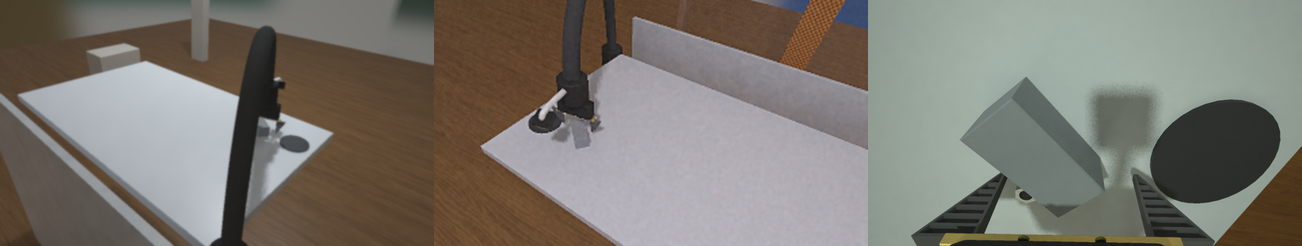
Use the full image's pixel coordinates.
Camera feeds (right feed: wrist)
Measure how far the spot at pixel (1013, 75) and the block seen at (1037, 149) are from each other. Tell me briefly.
Roughly 49 millimetres in a straight line.

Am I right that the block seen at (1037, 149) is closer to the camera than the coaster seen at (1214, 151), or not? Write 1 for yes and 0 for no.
1

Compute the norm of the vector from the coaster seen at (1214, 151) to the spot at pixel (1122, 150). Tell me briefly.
Close to 68 millimetres.

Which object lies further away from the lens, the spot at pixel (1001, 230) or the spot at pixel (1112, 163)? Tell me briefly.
That's the spot at pixel (1001, 230).

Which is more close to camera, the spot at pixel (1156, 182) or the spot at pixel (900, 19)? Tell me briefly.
The spot at pixel (900, 19).

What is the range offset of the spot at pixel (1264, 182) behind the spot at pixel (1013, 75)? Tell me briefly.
I'd say 52 millimetres.

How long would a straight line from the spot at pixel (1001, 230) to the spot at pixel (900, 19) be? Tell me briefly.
I get 177 millimetres.

